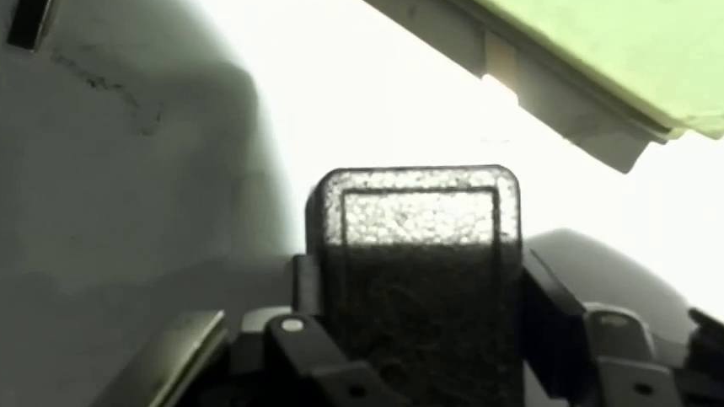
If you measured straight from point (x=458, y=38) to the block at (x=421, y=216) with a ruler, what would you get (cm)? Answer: About 5.2 centimeters, straight-line.
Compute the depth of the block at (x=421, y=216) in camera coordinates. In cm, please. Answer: About 16.4 centimeters from the camera.
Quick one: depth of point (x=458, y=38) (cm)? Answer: Roughly 17.7 centimeters.
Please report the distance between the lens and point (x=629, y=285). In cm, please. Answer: I'd estimate 17.8 centimeters.
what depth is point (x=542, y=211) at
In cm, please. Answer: 17.8 centimeters, roughly.
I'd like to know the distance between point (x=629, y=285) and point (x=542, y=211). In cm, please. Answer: I get 3.1 centimeters.
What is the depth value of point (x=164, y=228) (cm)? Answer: 18.1 centimeters or so.
